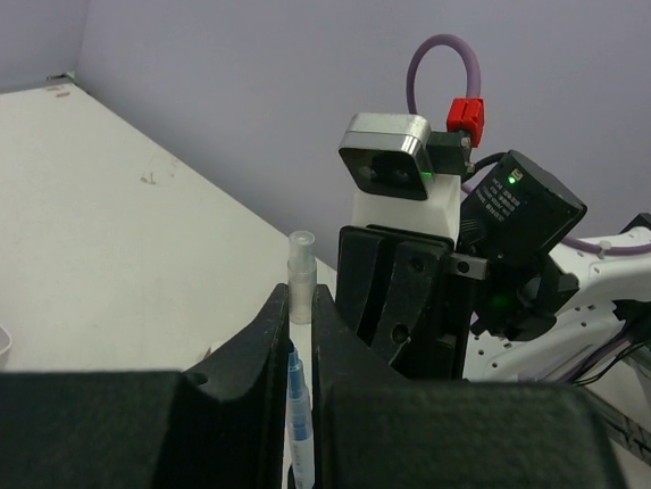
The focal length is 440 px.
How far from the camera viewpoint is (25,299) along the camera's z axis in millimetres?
464

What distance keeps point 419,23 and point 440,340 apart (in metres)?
0.533

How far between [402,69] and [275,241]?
1.106 ft

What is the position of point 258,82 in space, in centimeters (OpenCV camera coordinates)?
(-11.1, -26.7, 72.8)

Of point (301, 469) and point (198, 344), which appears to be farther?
point (198, 344)

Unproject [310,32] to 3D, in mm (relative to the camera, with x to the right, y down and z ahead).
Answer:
(-22, -322, 668)

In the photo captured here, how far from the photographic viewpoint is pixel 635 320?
1.549ft

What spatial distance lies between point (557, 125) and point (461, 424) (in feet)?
2.249

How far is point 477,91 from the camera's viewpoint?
0.742ft

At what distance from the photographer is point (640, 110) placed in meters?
0.576

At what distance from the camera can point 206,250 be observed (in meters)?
0.653

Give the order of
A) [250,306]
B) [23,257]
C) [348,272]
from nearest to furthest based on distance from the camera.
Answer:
[348,272] → [23,257] → [250,306]

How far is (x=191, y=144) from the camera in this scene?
2.691ft

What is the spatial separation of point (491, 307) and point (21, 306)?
0.459m

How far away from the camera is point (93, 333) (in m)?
0.475

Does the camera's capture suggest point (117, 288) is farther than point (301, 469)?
Yes

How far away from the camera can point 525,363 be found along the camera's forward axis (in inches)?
18.67

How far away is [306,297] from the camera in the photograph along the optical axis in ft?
0.449

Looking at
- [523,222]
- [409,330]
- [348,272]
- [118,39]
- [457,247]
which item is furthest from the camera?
[118,39]

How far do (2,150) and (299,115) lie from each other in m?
0.428

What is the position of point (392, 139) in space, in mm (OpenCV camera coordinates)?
(31, -48, 203)

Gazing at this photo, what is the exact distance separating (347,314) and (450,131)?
0.341 ft

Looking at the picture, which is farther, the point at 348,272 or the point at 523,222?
the point at 523,222
